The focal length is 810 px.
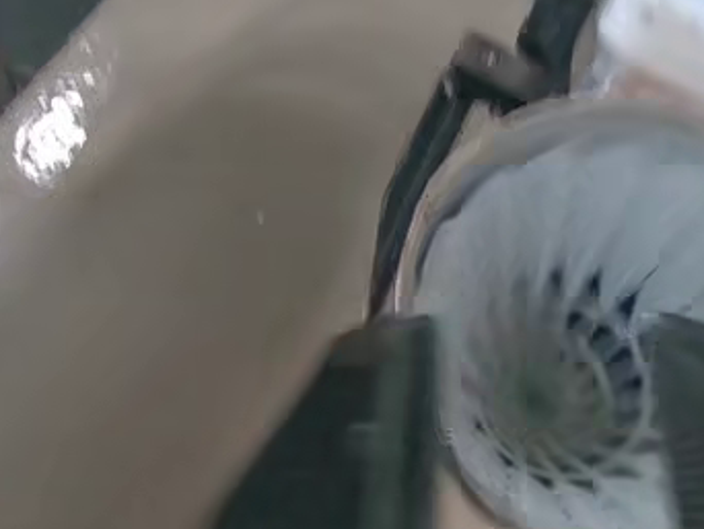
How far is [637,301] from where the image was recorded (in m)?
0.129

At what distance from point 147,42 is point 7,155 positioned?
7.3 centimetres

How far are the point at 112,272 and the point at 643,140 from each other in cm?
18.2

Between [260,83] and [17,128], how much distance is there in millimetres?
86

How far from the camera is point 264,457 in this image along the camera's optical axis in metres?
0.068

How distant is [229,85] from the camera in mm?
314

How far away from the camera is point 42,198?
0.890ft

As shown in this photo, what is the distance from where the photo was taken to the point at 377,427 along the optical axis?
68 millimetres

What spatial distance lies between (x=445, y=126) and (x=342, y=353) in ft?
0.408

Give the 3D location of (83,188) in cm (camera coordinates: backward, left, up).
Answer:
(-27.6, 8.6, 2.5)

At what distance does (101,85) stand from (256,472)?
0.264 metres

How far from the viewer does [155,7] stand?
1.095 ft

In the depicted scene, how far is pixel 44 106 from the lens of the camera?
0.965 feet

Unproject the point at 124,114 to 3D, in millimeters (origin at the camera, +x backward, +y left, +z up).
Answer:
(-298, 79, 53)

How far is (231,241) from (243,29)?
0.352 ft

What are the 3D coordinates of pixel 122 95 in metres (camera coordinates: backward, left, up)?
(-0.303, 0.081, 0.061)

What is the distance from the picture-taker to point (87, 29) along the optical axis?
12.60 inches

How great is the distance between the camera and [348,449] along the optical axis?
67 mm
